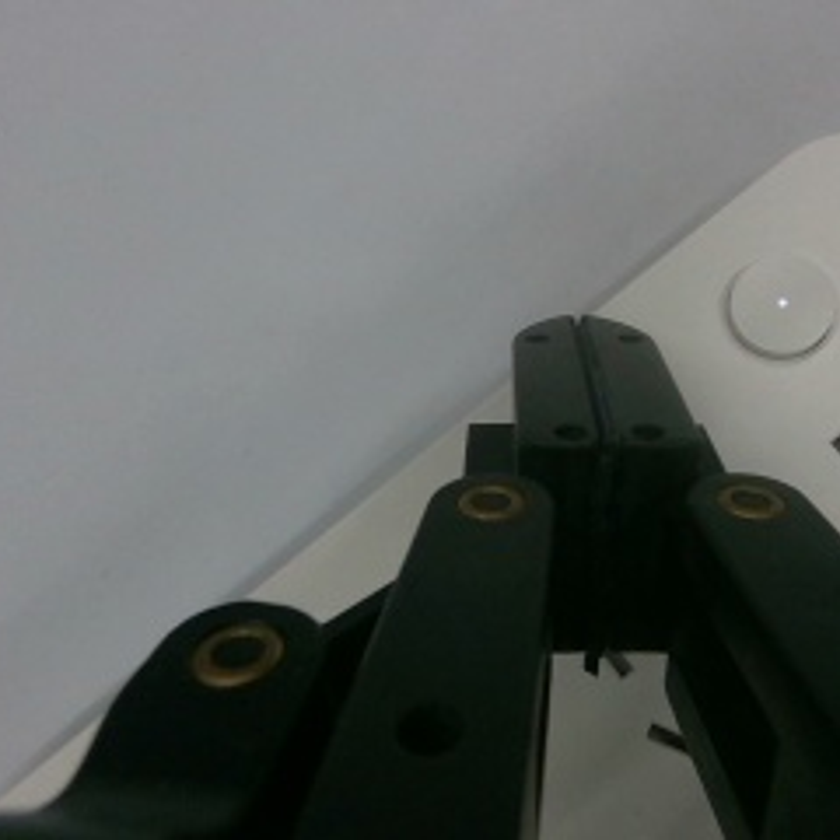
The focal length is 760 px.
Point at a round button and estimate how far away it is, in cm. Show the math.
Pixel: (778, 295)
Edges: (729, 320), (839, 298)
Apparent size = √((839 - 729)² + (320 - 298)²) = 112 px
True size ≈ 1.5 cm
Depth = focal length × true size / apparent size = 760 × 1.5 / 112 = 10.2 cm
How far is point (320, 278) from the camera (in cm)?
15.5
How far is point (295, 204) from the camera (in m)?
0.159
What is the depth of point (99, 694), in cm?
14.9
